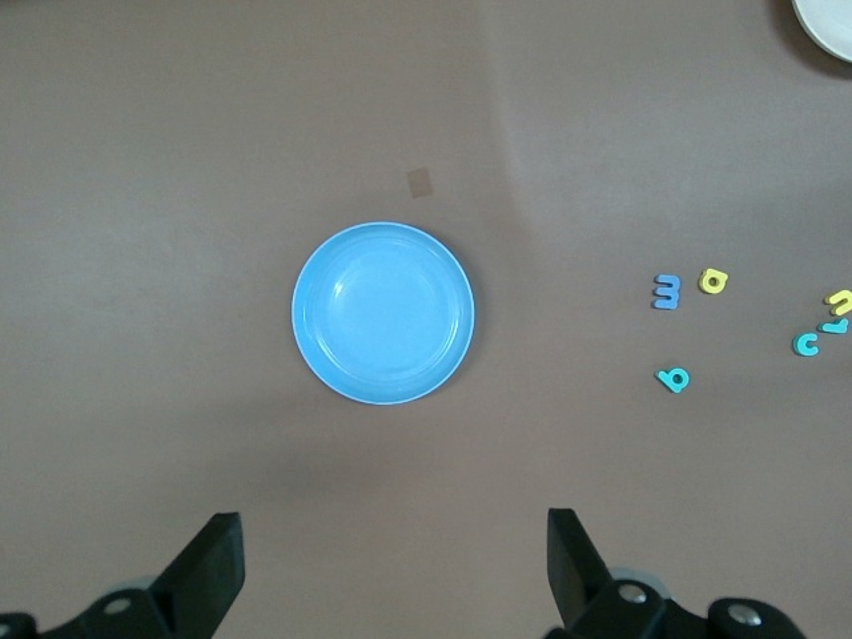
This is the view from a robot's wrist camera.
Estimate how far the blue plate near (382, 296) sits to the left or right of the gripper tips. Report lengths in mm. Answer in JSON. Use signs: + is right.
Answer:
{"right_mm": -43}
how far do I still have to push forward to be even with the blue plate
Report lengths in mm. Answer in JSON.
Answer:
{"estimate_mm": 413}
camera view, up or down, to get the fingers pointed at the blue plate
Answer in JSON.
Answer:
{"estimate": "up"}
